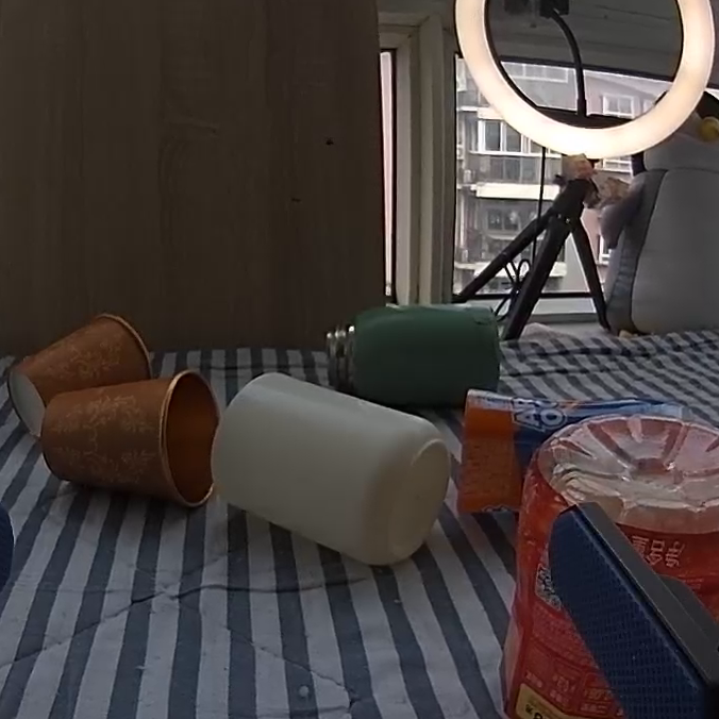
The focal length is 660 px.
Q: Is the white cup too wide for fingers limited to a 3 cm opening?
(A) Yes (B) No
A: A
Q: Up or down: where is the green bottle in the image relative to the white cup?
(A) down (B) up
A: B
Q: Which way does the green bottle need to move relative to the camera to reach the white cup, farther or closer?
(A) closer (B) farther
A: A
